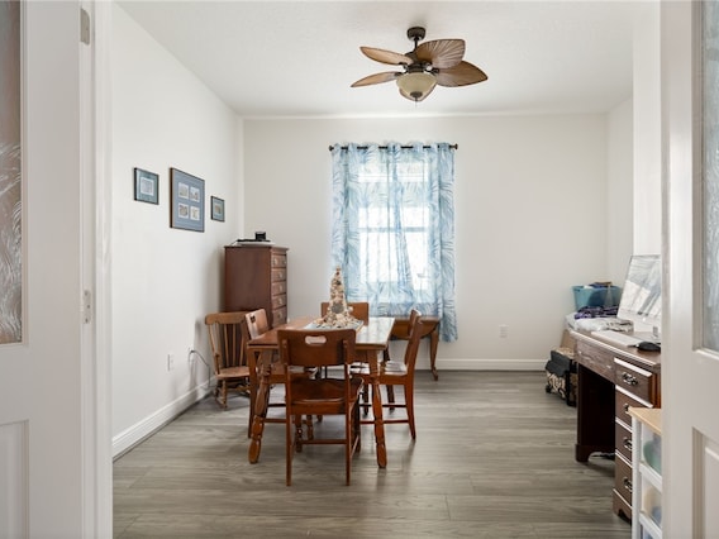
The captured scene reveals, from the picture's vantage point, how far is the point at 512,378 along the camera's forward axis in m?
4.72

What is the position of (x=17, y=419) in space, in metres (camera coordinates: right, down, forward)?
(-0.81, 0.36, 1.12)

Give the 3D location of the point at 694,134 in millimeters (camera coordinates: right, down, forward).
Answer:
(691, -278, 918)

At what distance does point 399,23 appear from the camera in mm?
3169

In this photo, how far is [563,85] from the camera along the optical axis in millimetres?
4235

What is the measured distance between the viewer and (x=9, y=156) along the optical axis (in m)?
1.14

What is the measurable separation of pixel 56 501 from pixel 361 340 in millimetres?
1800

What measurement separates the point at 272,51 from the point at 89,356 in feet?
9.96

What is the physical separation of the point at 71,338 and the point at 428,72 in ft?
8.66

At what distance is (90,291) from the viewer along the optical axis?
4.25ft

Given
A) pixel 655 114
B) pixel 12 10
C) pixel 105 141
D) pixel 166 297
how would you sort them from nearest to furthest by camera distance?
pixel 12 10 < pixel 105 141 < pixel 655 114 < pixel 166 297

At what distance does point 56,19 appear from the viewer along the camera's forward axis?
3.87ft

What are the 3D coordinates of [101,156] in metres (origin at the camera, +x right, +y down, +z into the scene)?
(-0.75, -0.33, 1.36)

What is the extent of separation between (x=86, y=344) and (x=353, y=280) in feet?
12.9

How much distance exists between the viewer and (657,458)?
5.16 feet

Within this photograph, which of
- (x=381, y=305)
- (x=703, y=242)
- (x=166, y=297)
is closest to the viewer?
(x=703, y=242)

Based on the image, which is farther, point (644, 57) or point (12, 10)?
point (644, 57)

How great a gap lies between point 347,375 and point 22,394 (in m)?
1.60

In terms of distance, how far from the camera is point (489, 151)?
201 inches

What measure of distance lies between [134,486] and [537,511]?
6.89 ft

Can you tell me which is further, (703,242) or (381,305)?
(381,305)

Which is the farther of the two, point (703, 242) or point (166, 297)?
point (166, 297)

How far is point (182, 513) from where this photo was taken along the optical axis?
7.38ft
